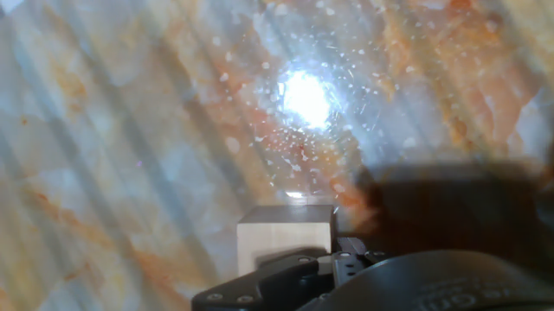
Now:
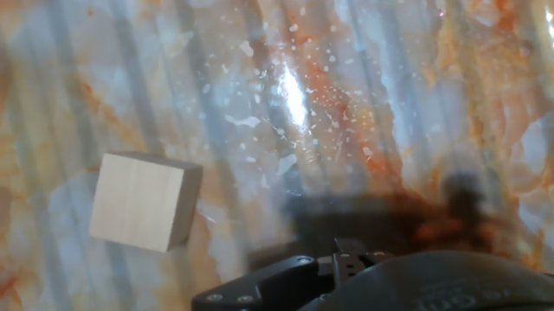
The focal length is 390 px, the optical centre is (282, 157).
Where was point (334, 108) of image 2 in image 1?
[290, 150]
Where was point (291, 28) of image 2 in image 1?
[221, 79]
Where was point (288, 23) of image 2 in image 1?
[217, 74]
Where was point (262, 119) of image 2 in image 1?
[218, 183]
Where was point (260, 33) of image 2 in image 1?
[191, 92]
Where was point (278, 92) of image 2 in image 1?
[227, 149]
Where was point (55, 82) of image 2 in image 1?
[13, 199]
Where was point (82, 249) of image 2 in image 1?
out of view
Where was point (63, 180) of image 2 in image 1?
[46, 294]
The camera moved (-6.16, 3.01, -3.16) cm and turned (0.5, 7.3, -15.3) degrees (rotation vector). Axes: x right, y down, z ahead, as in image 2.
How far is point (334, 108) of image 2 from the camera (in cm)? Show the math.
Same point in image 1: (290, 150)
Lens distortion: small
Without the rotation = (290, 150) rotated by (-0.5, -7.3, 15.3) degrees = (242, 149)
Parallax in x = 242 − 334 = -92 px
Pixels from centre = 242 − 282 = -40 px
Depth = (focal length × move right − pixels from centre × move ahead) ÷ parallax = (390 × (-6.16) − (-40) × (-3.16)) ÷ (-92) = (-2402.4 − 126.4) ÷ (-92) = -2528.8 ÷ (-92) = 27.5 cm
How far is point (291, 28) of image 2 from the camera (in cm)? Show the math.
Same point in image 1: (221, 79)
Lens distortion: small
Without the rotation = (221, 79) rotated by (-0.5, -7.3, 15.3) degrees = (193, 60)
Parallax in x = 193 − 291 = -98 px
Pixels from centre = 193 − 282 = -89 px
Depth = (focal length × move right − pixels from centre × move ahead) ÷ parallax = (390 × (-6.16) − (-89) × (-3.16)) ÷ (-98) = (-2402.4 − 281.24) ÷ (-98) = -2683.64 ÷ (-98) = 27.4 cm
